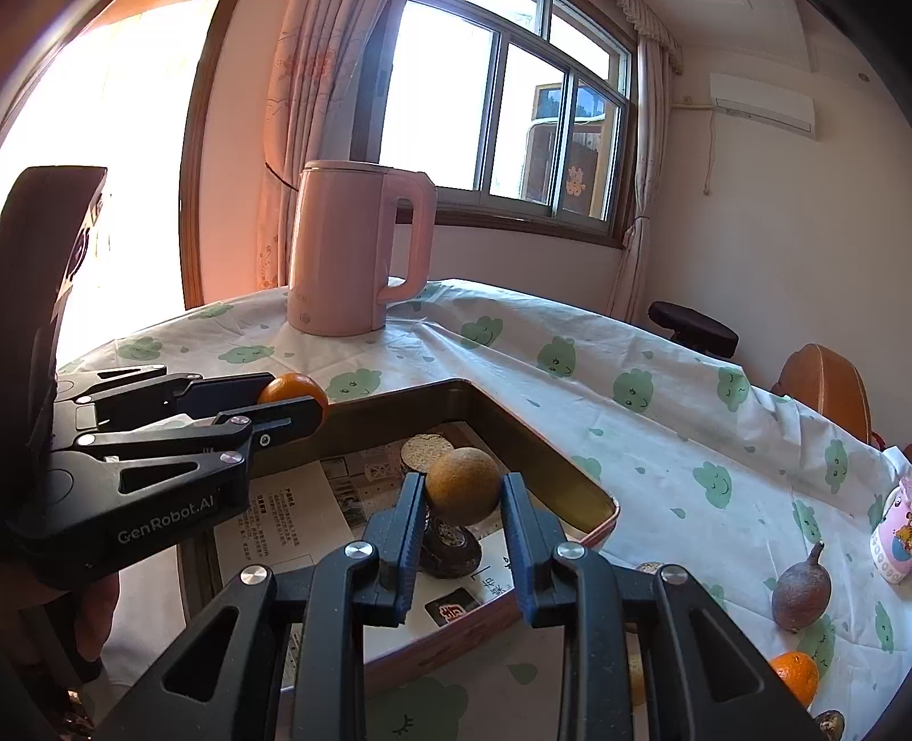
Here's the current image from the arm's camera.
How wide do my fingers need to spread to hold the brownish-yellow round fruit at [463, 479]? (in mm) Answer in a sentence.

The physical width of the brownish-yellow round fruit at [463, 479] comes out to 25 mm.

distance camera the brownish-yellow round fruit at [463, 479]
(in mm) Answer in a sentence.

In this image, the depth of the brownish-yellow round fruit at [463, 479] is roughly 109 mm.

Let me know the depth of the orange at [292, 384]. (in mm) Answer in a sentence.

Along the camera's viewing axis, the orange at [292, 384] is 156 mm out.

